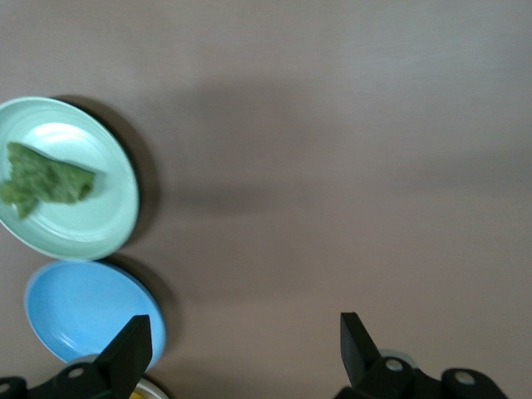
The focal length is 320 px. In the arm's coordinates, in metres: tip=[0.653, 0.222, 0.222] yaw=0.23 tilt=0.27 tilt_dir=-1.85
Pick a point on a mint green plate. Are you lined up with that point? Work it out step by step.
Mint green plate: at (89, 229)
Spot straight below the gripper: (281, 188)
Gap right in the image ≈ -0.243 m
Gap up in the image ≈ -0.058 m
Image right, in the arm's axes = (cos(yaw), sin(yaw)) = (cos(0.23), sin(0.23)) = (0.974, 0.228)
Image up, in the arm's axes = (-sin(yaw), cos(yaw)) = (-0.228, 0.974)
Move = gap right × image right + gap up × image up = -0.243 × (0.974, 0.228) + (-0.058) × (-0.228, 0.974) = (-0.223, -0.112) m
New position = tip + move = (0.653, 0.222) + (-0.223, -0.112) = (0.430, 0.110) m
Distance to move = √((-0.223)² + (-0.112)²) = 0.250 m
Lined up (within 0.02 m)? 0.250 ≥ 0.02, so no
